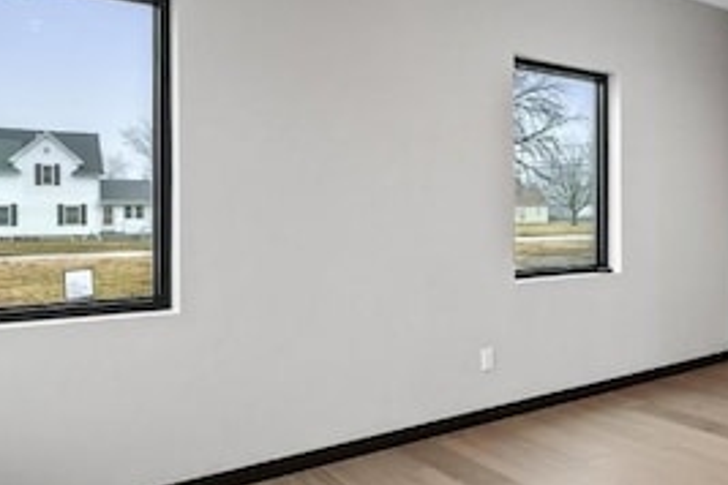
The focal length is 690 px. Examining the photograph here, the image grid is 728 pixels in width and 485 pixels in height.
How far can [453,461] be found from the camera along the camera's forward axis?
3322 mm

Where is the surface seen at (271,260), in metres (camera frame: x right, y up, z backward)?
(-0.35, -0.07, -3.33)

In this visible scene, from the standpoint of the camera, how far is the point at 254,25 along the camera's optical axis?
10.7ft

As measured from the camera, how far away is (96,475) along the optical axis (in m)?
3.04

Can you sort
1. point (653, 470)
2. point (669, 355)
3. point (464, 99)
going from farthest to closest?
point (669, 355), point (464, 99), point (653, 470)

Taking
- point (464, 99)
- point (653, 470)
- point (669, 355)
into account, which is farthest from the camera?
point (669, 355)

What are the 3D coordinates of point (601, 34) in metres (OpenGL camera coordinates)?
(1.52, 1.35, -4.19)

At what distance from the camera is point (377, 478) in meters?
3.22

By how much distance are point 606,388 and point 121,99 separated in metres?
3.12

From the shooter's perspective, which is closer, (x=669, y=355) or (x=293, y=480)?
(x=293, y=480)

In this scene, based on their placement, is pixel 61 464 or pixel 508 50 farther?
pixel 508 50

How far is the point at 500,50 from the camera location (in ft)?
12.6

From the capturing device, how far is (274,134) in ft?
10.9

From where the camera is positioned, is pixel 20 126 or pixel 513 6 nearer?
pixel 20 126

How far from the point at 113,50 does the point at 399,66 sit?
3.97ft

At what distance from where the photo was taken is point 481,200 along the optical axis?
12.5 ft

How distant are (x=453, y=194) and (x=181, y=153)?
52.1 inches

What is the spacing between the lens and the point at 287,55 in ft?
10.9

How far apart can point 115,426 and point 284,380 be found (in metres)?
0.65

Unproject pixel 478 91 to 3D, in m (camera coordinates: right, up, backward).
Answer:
(0.65, 0.83, -3.78)

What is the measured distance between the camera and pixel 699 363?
4693mm

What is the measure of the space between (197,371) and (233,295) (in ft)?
1.10

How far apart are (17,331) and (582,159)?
3080 millimetres
